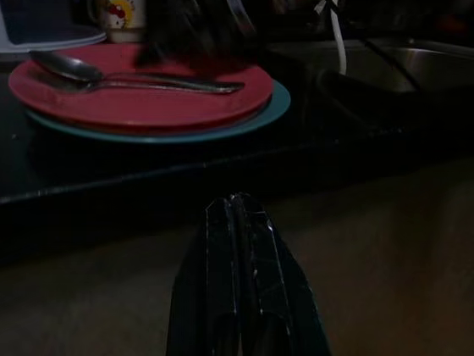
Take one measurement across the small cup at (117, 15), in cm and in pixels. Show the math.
Actual size ≈ 7.6 cm
Edge pixels: (99, 15), (146, 15)
Size in the image = 146 - 99 = 47 px
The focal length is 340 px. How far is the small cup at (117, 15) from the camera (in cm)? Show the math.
Depth = focal length · actual size / size in the image = 340 · 7.6 / 47 = 55.0 cm
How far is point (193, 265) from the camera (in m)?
0.079
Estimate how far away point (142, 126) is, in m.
0.210
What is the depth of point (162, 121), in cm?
21.4
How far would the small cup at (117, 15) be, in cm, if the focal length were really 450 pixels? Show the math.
Depth = focal length · actual size / size in the image = 450 · 7.6 / 47 = 72.8 cm
